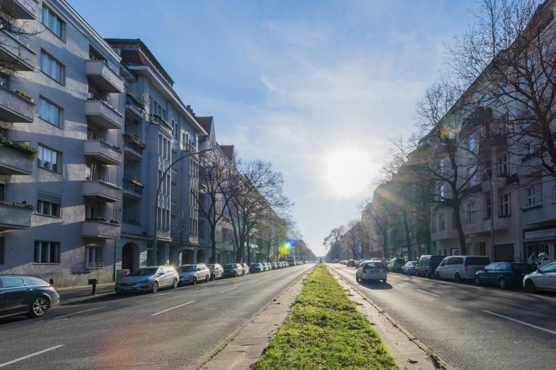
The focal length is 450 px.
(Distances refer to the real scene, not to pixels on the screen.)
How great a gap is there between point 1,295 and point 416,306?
12.5 meters

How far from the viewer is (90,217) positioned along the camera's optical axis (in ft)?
95.0

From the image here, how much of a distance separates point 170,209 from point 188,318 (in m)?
31.5

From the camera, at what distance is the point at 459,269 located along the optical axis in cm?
2905

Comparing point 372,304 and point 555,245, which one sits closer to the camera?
point 372,304

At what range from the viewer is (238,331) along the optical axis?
32.1 feet

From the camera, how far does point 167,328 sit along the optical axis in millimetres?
10828

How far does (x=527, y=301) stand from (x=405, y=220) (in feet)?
133

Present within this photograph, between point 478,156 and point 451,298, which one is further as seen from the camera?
point 478,156

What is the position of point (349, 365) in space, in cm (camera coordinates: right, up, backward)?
(99, -249, -623)

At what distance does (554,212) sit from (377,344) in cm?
2590

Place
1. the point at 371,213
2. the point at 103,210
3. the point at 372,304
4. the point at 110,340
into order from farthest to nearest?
the point at 371,213 > the point at 103,210 > the point at 372,304 > the point at 110,340

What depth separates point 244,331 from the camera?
31.7 ft

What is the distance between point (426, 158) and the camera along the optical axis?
37.2 meters

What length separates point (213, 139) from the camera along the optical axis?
209 ft

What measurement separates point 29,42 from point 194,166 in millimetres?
28581

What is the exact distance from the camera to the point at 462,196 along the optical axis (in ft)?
121

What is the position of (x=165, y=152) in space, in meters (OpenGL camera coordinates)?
(-10.41, 2.97, -41.78)

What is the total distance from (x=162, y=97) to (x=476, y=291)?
33.7 m

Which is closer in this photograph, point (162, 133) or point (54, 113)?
point (54, 113)

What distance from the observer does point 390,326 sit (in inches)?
398

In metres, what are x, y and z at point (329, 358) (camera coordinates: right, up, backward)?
(0.75, -2.52, -6.57)

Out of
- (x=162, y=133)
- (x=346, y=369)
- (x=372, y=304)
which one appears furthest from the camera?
(x=162, y=133)
